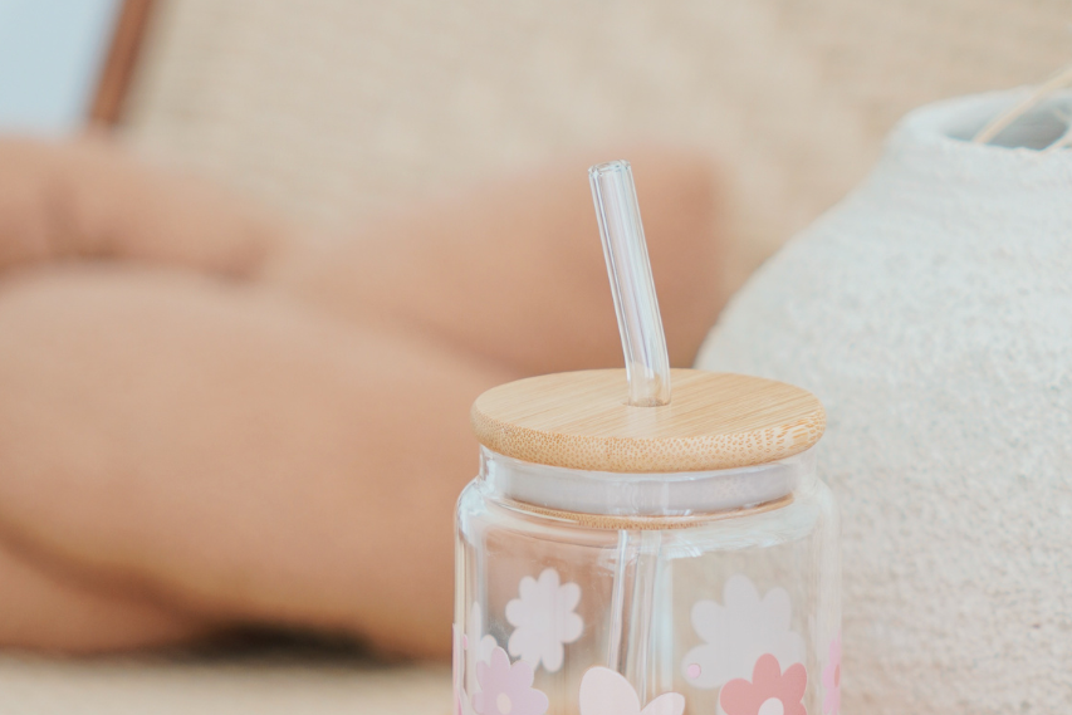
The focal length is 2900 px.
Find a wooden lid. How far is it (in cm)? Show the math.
Position in the image: (649, 430)
Edge pixels: (471, 422), (822, 422)
Size in pixels = 822 − 471 = 351 px
True size ≈ 6.5 cm
Distance = focal length × true size ÷ size in pixels = 2900 × 6.5 ÷ 351 = 53.7 cm
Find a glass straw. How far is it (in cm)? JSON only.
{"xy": [621, 623], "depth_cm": 55.7}
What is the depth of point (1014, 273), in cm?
62.6
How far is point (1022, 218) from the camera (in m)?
0.63
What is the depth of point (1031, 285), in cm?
62.3
